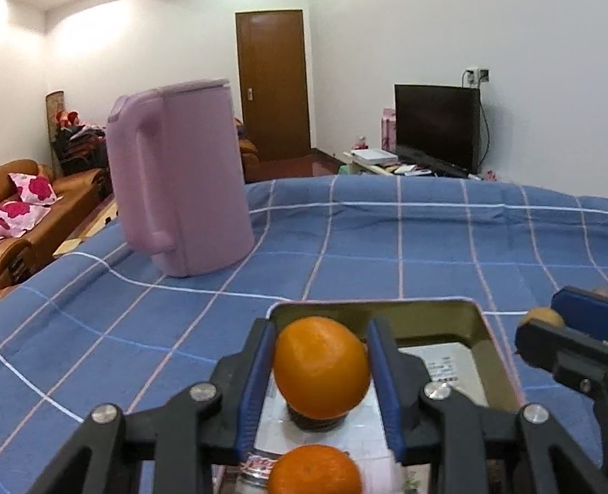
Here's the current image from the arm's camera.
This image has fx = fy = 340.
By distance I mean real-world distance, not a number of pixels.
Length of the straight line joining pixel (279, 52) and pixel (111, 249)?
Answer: The distance is about 4.263 meters.
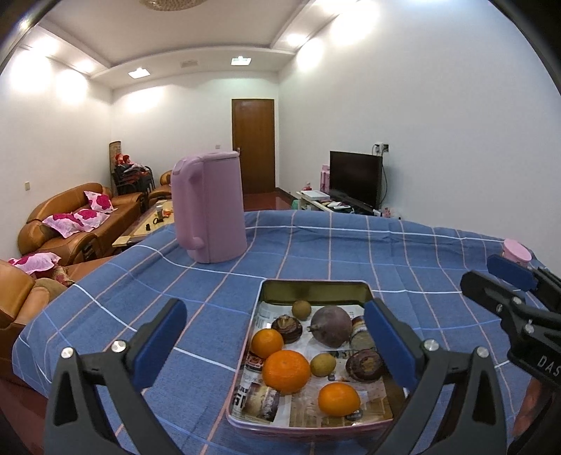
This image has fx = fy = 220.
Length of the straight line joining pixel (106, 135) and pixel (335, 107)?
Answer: The distance is about 4.106 meters.
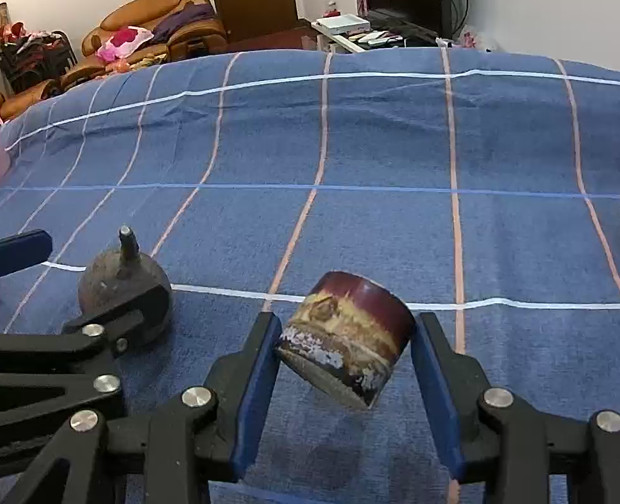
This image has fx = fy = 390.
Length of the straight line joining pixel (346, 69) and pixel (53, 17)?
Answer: The distance is about 4.543 meters.
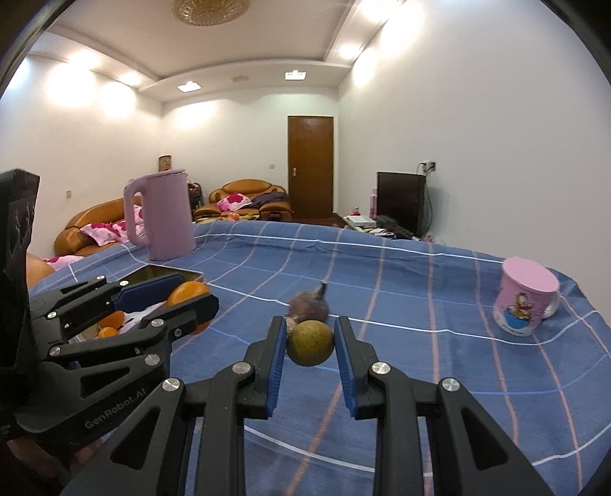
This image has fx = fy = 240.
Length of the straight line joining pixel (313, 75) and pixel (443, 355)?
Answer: The distance is about 4.495 meters.
